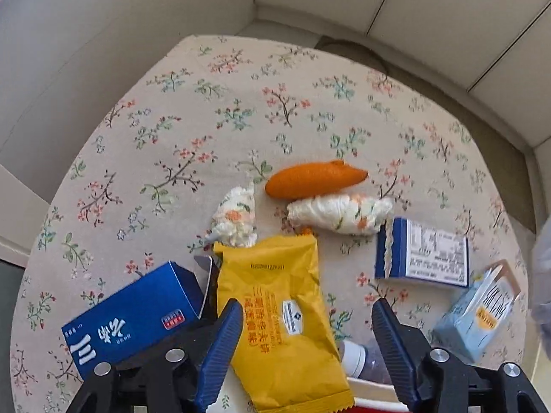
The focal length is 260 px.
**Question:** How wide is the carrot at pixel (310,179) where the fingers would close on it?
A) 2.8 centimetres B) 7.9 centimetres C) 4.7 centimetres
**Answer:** A

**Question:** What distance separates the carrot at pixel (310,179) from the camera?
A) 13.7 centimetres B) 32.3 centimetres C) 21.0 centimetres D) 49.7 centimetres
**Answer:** C

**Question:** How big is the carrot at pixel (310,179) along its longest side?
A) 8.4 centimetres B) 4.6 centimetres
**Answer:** A

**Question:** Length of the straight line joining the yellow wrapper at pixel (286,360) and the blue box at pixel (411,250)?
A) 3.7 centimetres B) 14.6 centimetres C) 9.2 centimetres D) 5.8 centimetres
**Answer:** B

